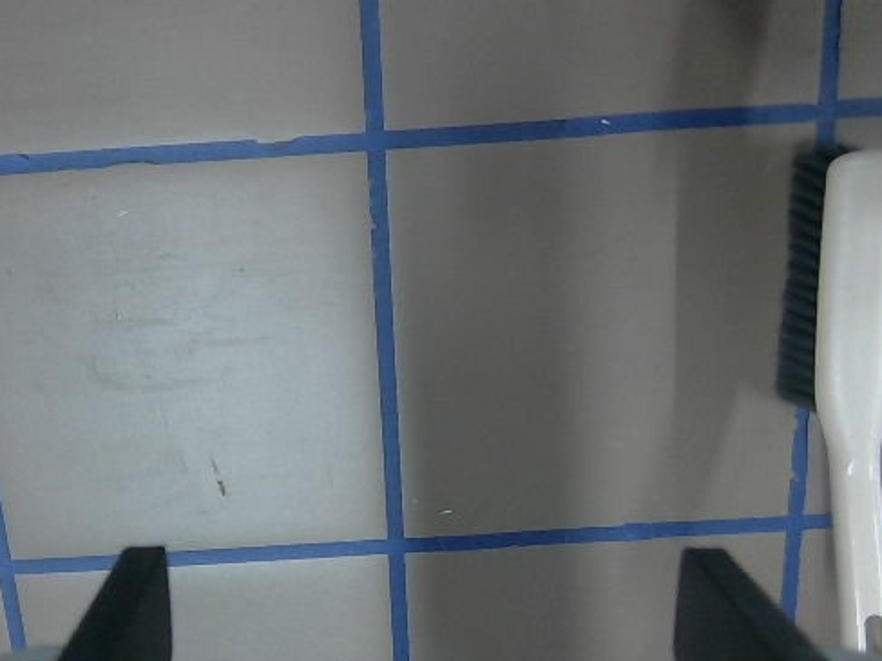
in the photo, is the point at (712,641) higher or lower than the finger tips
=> lower
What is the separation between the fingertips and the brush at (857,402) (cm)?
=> about 35.9 centimeters
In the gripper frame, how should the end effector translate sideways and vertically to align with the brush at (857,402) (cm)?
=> right by 23.2 centimeters, down by 3.7 centimeters
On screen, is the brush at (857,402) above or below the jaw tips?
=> above
